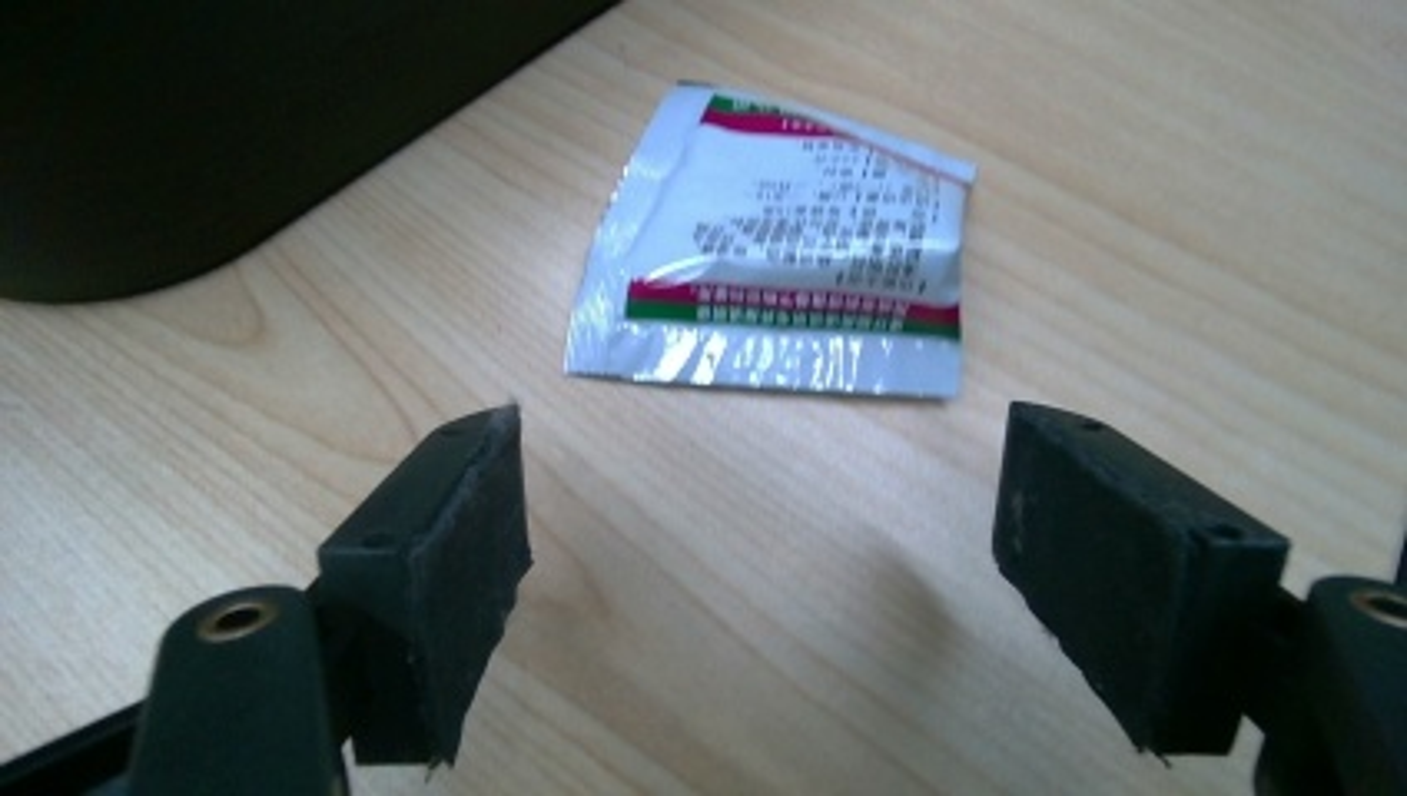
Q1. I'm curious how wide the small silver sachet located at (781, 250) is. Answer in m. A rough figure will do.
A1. 0.07 m

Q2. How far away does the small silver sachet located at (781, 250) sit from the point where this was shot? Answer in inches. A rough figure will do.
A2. 5 in

